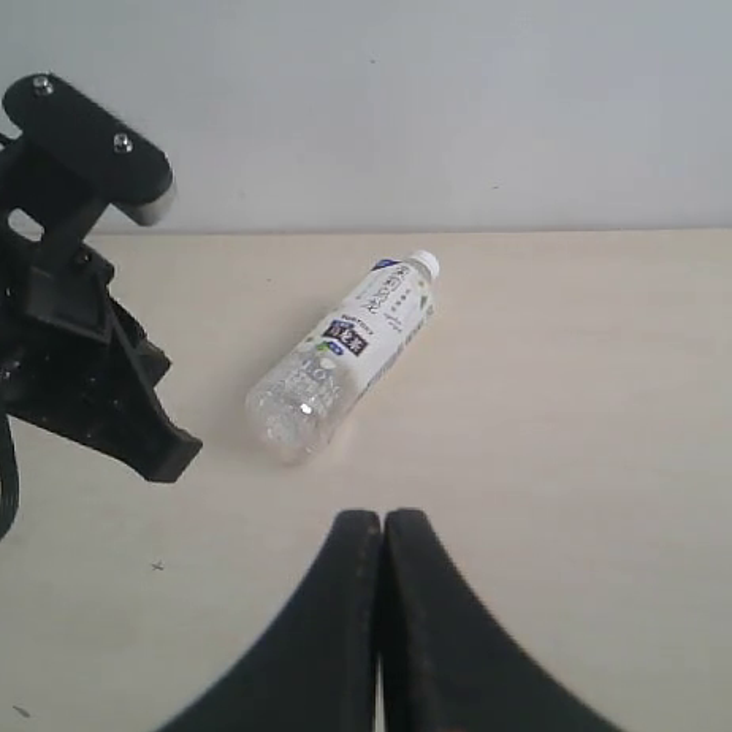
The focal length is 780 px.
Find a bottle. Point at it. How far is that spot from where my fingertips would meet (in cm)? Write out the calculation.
Where the fingertips would meet: pixel (374, 559), depth ≈ 12.0 cm
Bottle: pixel (297, 404), depth ≈ 51.0 cm
Ahead = object depth − fingertip depth = 51.0 − 12.0 = 39.0 cm
Right of the fingertips ≈ -5.2 cm
Down from the fingertips ≈ 0.3 cm
Straight-line distance = √(ahead² + right² + down²) = √(39.0² + (-5.2)² + 0.3²) = 39.3 cm
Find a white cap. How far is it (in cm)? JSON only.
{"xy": [423, 257], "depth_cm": 61.7}
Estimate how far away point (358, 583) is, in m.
0.092
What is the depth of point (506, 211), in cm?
69.1
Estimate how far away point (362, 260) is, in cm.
70.6
